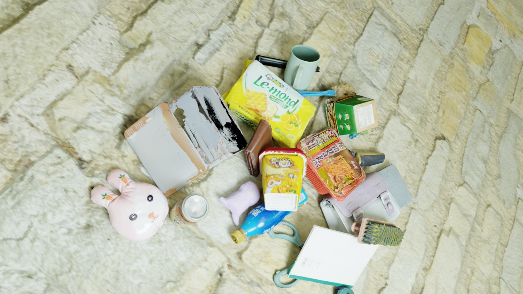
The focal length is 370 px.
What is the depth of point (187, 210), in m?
0.770
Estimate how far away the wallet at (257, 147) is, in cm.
92.2
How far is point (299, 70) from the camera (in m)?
0.990
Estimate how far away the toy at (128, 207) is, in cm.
78.4
